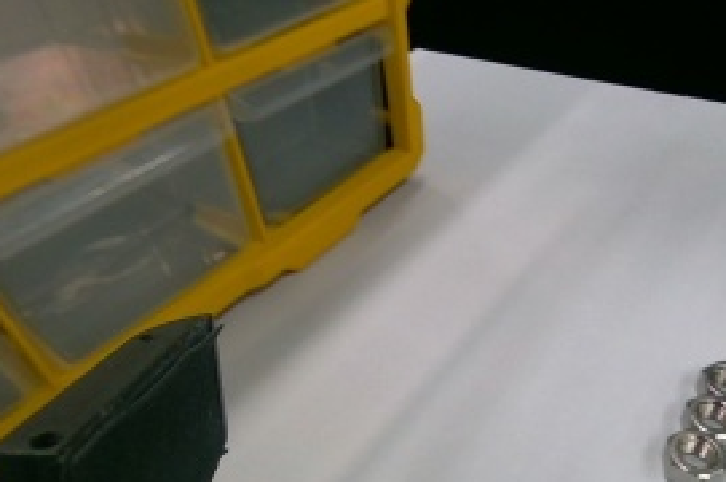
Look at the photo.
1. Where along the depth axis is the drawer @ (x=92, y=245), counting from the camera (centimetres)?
23.8 cm from the camera.
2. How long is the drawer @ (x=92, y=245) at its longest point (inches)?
It measures roughly 4.3 in.
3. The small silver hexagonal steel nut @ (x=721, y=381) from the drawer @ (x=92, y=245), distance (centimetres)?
27.0 cm or so.
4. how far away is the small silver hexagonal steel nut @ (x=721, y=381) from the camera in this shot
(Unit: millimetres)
Maybe 246 mm.
